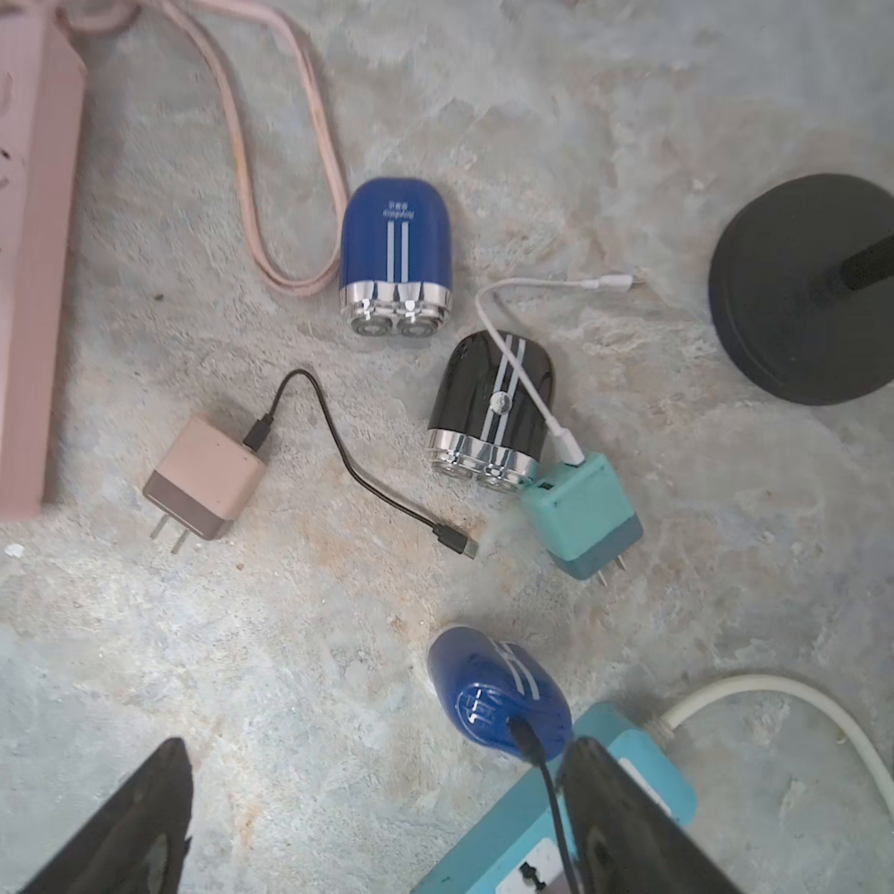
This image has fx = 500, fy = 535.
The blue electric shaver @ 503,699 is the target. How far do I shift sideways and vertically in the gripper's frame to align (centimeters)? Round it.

right: 5 centimeters and down: 7 centimeters

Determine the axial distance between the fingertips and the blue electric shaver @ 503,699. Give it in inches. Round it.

around 3 inches

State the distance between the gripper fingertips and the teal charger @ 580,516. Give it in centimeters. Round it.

around 17 centimeters

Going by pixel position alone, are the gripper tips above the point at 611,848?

yes

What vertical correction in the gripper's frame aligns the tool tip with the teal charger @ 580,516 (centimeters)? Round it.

down: 3 centimeters

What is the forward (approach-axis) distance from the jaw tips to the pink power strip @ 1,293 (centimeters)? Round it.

around 18 centimeters

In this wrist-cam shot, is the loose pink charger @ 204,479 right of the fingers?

no

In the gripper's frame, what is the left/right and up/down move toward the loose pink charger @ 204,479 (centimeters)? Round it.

left: 8 centimeters and down: 2 centimeters

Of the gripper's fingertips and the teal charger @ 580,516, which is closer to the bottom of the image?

the gripper's fingertips

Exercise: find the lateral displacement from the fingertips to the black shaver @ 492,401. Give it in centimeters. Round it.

right: 5 centimeters

